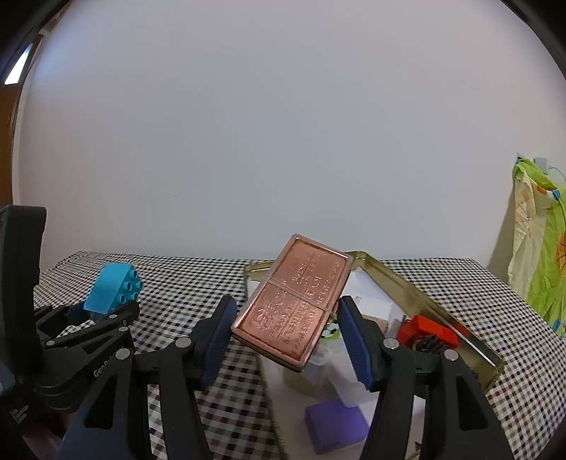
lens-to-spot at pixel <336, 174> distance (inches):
14.0
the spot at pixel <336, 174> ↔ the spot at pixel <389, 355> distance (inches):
13.1
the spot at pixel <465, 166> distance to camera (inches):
12.8
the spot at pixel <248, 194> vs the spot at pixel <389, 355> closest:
spot at pixel <389, 355>
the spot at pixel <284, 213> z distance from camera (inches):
14.7
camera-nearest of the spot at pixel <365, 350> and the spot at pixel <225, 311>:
spot at pixel <365, 350>
